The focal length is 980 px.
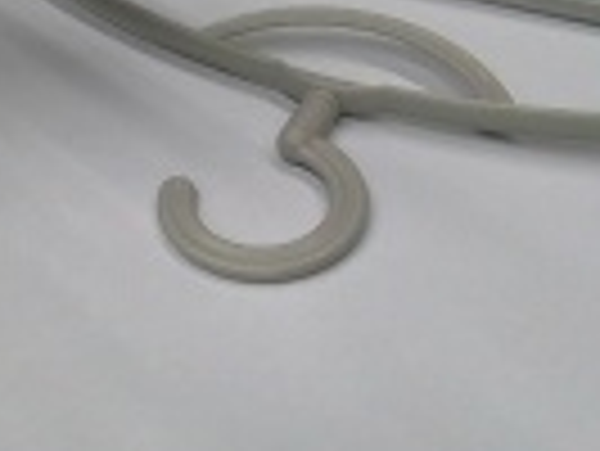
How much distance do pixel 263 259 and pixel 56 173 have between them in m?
0.08

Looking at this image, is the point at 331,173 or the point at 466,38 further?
the point at 466,38

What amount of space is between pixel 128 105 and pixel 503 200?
13.3 cm

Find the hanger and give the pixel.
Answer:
[471, 74]

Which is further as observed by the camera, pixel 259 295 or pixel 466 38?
pixel 466 38

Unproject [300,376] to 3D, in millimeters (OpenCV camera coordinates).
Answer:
(-1, 39, 265)

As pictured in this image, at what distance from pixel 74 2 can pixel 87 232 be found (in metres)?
0.14

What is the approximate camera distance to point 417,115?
1.122 ft

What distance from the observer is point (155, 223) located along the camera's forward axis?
30.6cm

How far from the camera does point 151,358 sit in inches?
10.55

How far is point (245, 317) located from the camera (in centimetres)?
28.0

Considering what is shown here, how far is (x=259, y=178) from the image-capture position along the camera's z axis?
32.2 centimetres

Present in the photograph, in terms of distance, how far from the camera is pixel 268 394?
261 millimetres

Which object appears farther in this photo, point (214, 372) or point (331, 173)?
point (331, 173)

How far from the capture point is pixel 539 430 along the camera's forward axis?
257mm

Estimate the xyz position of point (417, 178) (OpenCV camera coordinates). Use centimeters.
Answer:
(3.6, -1.6, 32.4)

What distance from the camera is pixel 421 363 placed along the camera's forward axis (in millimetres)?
270
